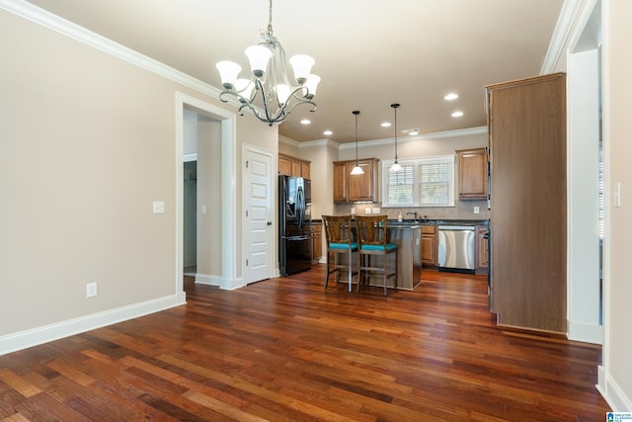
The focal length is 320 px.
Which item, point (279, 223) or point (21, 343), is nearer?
point (21, 343)

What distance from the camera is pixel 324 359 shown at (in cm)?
223

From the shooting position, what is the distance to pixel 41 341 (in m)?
2.53

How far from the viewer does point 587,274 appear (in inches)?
98.7

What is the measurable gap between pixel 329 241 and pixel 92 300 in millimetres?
2727

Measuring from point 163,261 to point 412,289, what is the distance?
10.3 feet

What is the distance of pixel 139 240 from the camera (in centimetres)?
327

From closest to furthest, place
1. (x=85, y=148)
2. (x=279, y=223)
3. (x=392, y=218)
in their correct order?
1. (x=85, y=148)
2. (x=279, y=223)
3. (x=392, y=218)

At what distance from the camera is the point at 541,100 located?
2.74 m

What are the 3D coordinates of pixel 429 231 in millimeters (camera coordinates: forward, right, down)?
(5973, 2124, 390)

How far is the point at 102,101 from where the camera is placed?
2973 mm

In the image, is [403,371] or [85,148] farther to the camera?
[85,148]

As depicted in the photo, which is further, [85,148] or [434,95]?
[434,95]

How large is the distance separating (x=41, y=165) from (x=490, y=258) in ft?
13.2

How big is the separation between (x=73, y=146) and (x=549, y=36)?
4398 millimetres

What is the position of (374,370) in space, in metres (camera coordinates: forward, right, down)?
(2.07, 0.38, 1.03)

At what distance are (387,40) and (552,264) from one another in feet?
8.11

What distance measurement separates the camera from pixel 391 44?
3.08 metres

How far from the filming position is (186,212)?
6.42 meters

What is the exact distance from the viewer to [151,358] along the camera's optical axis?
2258mm

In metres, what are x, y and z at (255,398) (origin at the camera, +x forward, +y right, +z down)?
(1.75, -0.33, 1.03)

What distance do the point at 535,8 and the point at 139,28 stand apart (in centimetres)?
333

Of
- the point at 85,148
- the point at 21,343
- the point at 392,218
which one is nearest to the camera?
the point at 21,343
